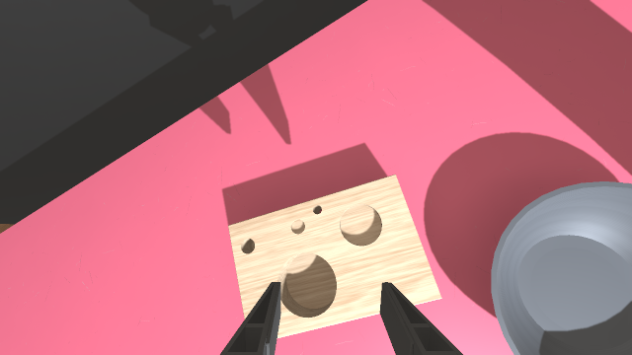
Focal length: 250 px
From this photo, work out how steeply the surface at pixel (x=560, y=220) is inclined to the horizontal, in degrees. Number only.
42
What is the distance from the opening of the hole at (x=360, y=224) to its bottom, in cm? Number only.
0.6
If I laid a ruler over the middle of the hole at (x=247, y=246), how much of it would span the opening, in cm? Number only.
1.1
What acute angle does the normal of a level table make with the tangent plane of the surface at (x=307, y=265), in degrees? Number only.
90
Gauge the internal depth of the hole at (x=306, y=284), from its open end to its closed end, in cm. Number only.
2.1
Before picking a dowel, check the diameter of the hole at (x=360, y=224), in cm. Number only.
2.9
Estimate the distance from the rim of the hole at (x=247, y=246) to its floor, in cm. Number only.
2.0
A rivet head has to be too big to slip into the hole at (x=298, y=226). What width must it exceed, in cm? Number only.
1.1
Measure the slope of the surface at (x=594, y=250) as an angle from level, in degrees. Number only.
1
